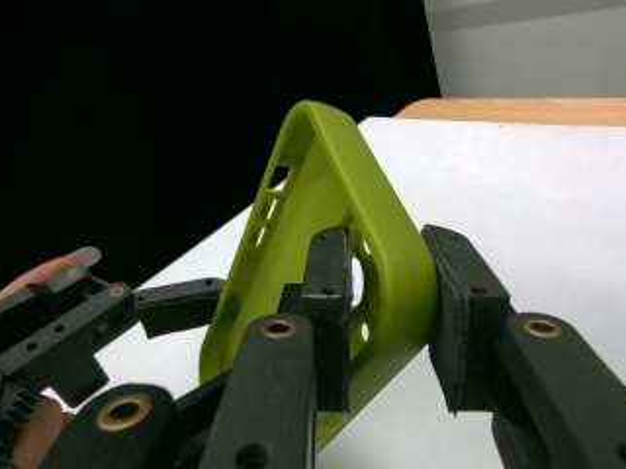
Input: The point at x=390, y=249 vs the point at x=53, y=352: is the first one nearer the camera?
Output: Yep
Input: is the point at x=591, y=139 nearer to camera compared to the point at x=456, y=104
Output: Yep
Input: At what distance from the camera does the point at x=360, y=360 appear? Measure in cm. A rough figure will do. Number only.
Output: 9
Input: Roughly how far is the point at x=591, y=139 from the point at x=558, y=253 in the actual scene? Measure in cm. A rough figure will do. Number only.
Output: 14
Input: Estimate the camera's range to the point at x=558, y=253. Measure in cm. A rough figure will do. Number only.
Output: 26
Input: Work out how far the point at x=390, y=249 is from the point at x=53, y=352. Measure in cm. A rough figure will do. Number only.
Output: 14
Input: Report the depth value at the point at x=310, y=204. Measure in cm. A rough figure will do. Number only.
Output: 16
